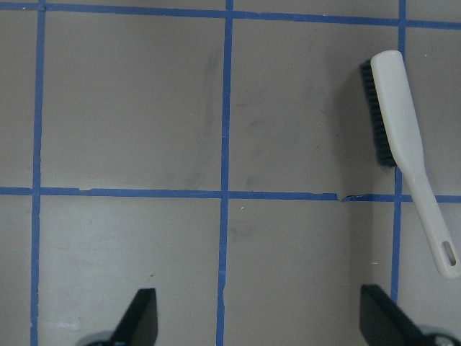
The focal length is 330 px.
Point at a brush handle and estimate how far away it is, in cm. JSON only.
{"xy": [444, 254], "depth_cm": 37.0}
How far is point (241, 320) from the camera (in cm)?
44.8
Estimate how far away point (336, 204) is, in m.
0.45
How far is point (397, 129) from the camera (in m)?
0.40
